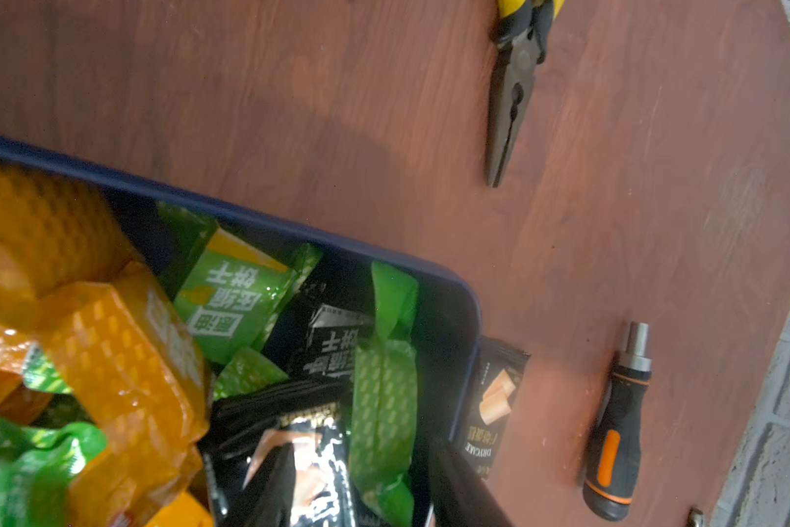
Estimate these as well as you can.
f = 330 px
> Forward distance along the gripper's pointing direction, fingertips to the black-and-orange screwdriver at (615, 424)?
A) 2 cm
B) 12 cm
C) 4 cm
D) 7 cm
B
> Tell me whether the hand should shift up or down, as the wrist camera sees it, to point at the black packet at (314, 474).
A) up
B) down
B
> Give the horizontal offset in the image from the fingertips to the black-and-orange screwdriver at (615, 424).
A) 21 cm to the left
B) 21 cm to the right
B
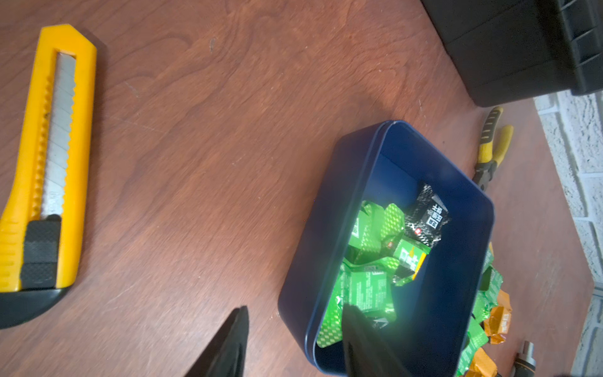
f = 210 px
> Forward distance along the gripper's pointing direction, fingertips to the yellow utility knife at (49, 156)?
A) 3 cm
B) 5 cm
B
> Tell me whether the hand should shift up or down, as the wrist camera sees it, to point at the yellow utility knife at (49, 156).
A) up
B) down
A
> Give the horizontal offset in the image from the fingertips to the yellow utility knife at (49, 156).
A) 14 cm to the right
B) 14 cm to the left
B
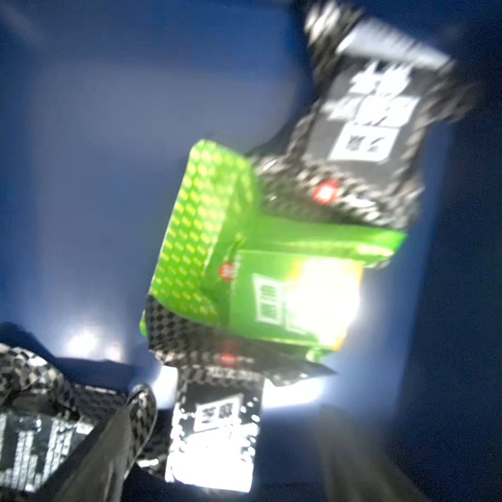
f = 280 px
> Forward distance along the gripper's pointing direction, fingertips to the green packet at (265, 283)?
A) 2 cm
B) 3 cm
A
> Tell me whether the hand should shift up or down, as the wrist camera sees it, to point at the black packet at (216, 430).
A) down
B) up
A
